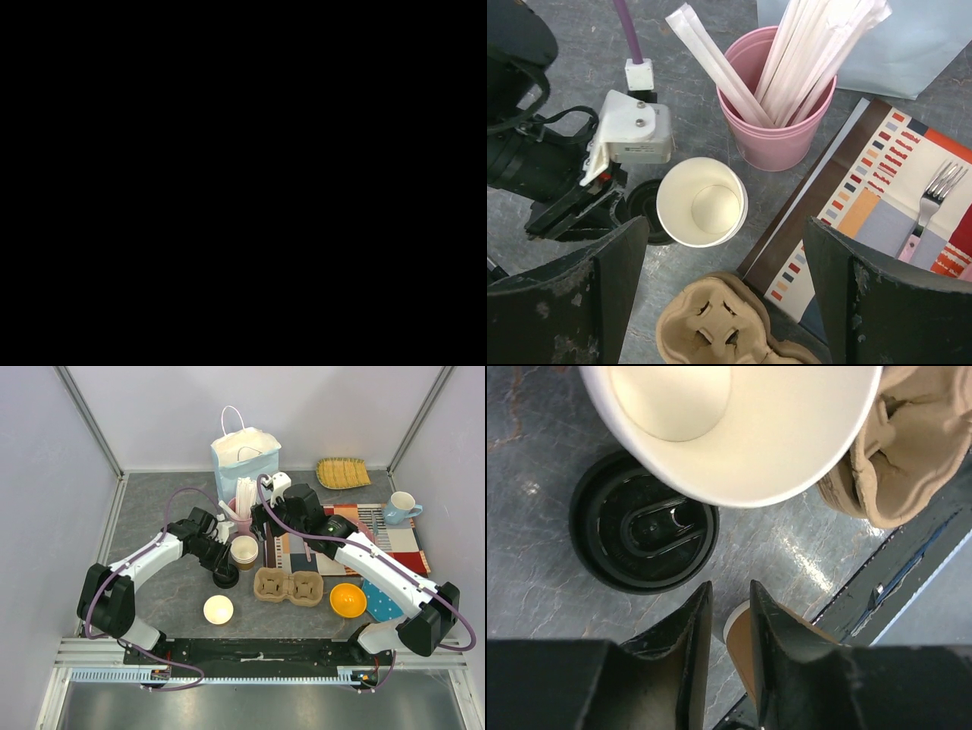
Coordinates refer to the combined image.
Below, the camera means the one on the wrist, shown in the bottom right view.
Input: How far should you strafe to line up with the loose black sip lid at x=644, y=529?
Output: Left: 0.052 meters.
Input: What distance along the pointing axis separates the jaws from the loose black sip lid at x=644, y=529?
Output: 0.041 meters.
